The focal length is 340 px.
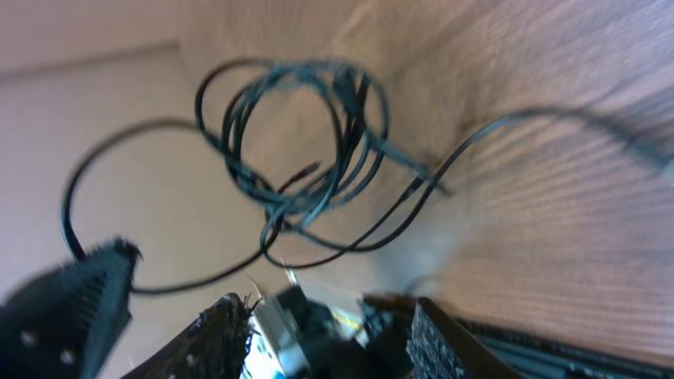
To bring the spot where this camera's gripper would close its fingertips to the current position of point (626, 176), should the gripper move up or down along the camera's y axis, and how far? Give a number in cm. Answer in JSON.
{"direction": "up", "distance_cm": 4.2}

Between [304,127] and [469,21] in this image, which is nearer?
[469,21]

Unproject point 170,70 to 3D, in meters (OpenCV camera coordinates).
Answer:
(-0.470, -0.337, 0.972)

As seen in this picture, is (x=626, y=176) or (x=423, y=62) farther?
(x=423, y=62)

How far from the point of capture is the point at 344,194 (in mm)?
522

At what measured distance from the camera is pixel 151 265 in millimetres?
876

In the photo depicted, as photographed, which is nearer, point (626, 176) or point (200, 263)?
point (626, 176)

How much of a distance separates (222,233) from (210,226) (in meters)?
0.039

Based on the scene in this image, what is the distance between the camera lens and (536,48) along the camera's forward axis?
22.4cm

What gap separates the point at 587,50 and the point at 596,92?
26 mm

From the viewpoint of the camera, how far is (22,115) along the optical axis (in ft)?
2.637

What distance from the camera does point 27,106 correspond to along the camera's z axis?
0.811 metres

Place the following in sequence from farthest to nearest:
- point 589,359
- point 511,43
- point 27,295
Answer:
point 589,359 > point 511,43 > point 27,295

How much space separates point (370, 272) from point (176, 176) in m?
0.639

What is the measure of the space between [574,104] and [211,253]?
907 millimetres

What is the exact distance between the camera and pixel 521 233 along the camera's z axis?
29.6 centimetres

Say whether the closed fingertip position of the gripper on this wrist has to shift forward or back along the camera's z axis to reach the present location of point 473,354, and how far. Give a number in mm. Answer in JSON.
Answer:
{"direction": "back", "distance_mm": 32}

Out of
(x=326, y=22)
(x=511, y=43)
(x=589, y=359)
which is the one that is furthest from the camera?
(x=326, y=22)

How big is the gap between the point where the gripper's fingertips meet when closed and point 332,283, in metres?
0.689

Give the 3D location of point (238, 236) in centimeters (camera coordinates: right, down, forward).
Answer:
(-27.4, 14.0, 98.0)

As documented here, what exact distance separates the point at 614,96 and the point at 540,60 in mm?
48

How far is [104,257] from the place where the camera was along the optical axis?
0.189 metres

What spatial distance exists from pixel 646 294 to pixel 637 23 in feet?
0.585

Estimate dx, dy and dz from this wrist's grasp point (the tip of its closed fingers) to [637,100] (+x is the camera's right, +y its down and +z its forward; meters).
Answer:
(0.174, -0.085, 0.099)

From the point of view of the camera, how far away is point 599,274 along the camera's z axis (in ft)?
0.836

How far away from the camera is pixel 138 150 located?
91.0 centimetres

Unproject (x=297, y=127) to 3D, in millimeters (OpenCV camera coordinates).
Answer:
(-60, -98, 562)
